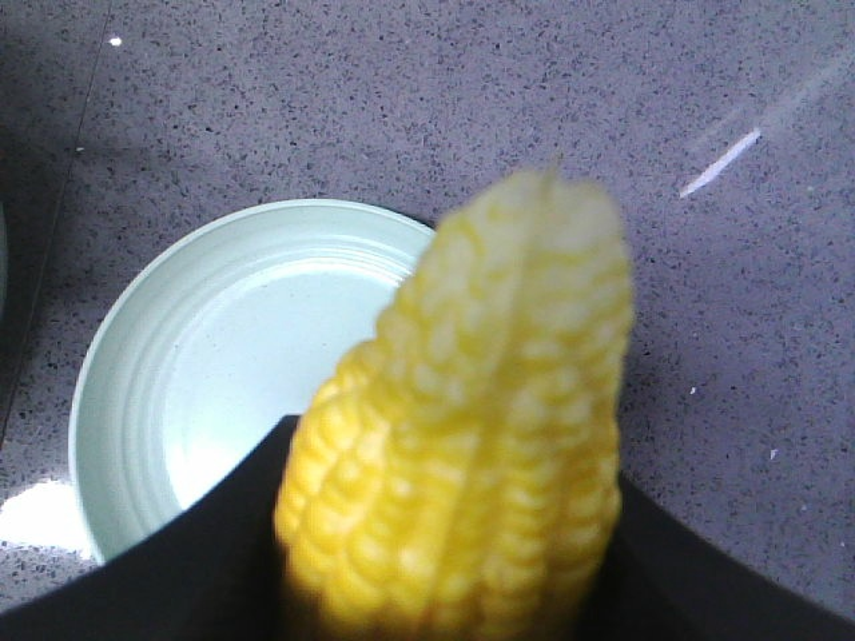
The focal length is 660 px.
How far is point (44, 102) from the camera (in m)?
0.32
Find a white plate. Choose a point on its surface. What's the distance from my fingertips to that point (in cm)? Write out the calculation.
Where the fingertips would meet: at (427, 463), depth ≈ 12.0 cm
White plate: at (221, 341), depth ≈ 29.9 cm
Ahead = object depth − fingertip depth = 29.9 − 12.0 = 17.9 cm
Right of the fingertips ≈ -9.3 cm
Down from the fingertips ≈ -1.1 cm
Distance = √(ahead² + right² + down²) = √(17.9² + (-9.3)² + (-1.1)²) = 20.2 cm
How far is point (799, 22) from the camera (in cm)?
36.1
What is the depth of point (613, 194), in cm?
33.6
